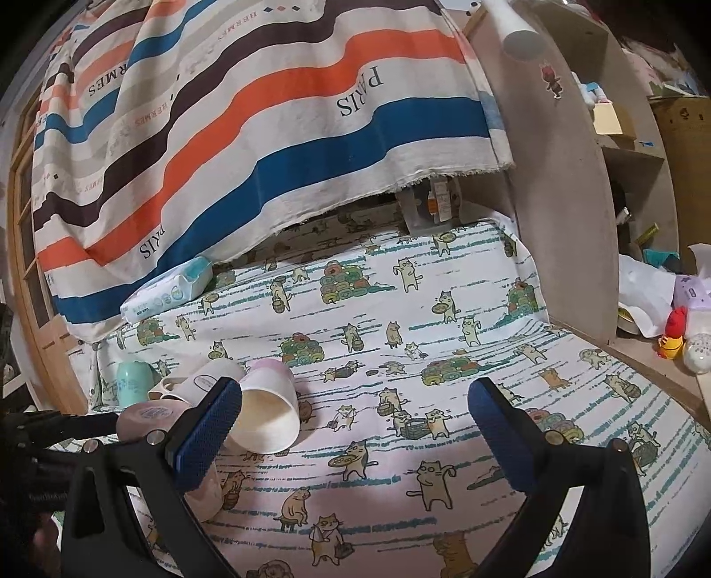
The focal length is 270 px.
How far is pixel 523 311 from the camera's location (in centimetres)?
40.2

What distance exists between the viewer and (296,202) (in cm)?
35.8

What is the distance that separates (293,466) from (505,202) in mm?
487

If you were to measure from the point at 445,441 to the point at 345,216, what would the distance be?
46.0 centimetres

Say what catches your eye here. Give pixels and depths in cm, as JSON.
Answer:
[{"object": "wooden shelf panel", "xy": [560, 200], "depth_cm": 26.6}]

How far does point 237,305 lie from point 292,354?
0.12m

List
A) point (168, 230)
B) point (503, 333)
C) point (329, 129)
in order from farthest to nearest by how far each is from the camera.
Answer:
point (168, 230), point (503, 333), point (329, 129)

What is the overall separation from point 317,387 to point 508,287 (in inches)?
13.38

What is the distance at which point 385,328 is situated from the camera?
43.3cm

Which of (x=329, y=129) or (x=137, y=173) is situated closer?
(x=329, y=129)

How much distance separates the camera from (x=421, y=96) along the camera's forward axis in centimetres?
28.5

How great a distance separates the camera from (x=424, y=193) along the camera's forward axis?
0.37 meters

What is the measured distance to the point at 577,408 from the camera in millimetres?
176

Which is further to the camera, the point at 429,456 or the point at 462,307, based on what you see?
the point at 462,307

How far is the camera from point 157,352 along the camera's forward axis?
43.5 cm

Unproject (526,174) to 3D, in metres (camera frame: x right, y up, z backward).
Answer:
(0.254, 0.186, -0.317)

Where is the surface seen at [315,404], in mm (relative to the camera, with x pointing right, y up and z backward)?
(-49, -128, -315)

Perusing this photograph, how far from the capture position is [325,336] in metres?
0.43
